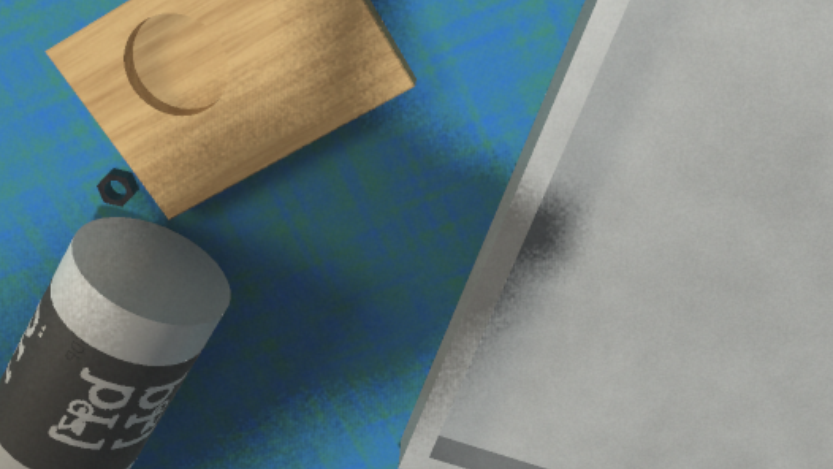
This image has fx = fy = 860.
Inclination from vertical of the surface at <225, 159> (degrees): 90 degrees
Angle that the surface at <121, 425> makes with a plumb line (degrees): 52 degrees
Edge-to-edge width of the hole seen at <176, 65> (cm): 3 cm
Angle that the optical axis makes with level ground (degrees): 65 degrees
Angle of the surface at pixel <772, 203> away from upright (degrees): 90 degrees
